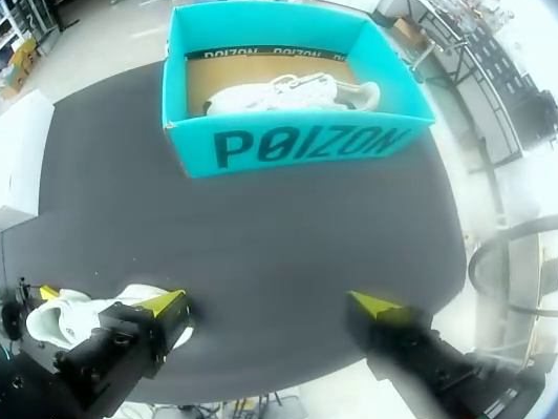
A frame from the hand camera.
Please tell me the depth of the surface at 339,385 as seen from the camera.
100.9 cm.
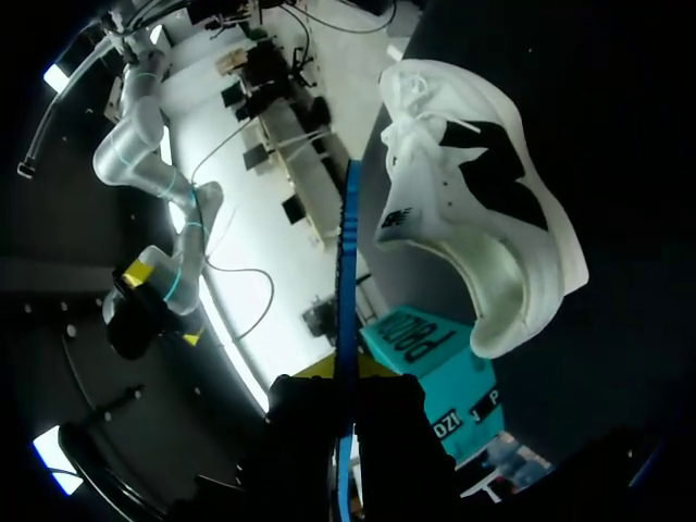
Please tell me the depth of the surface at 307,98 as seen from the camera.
270.0 cm.
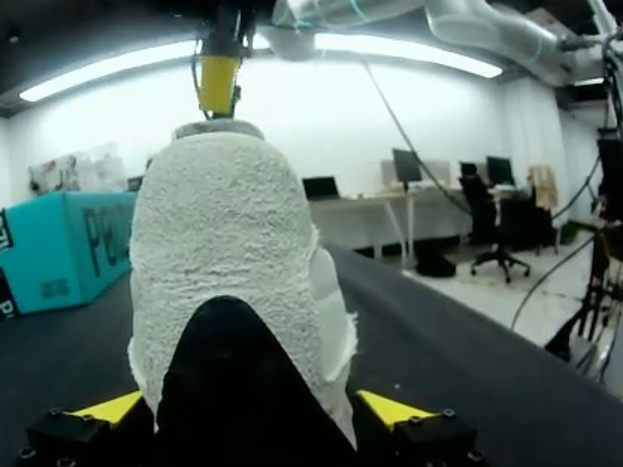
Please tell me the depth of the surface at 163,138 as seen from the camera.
287.7 cm.
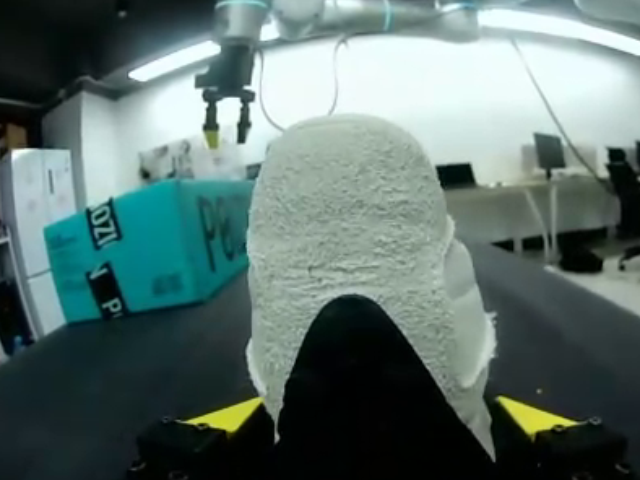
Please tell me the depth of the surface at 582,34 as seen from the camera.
249.3 cm.
